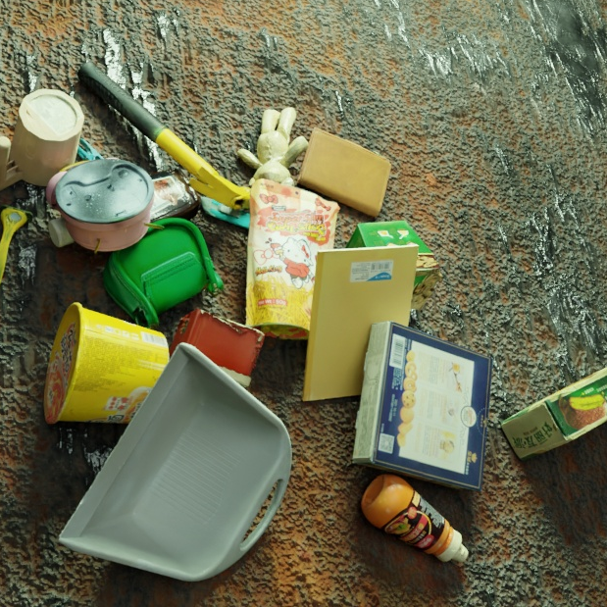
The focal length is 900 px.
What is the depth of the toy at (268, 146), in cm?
129.8
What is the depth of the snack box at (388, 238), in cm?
124.4
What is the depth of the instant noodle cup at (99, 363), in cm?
102.7
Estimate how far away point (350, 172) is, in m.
1.323
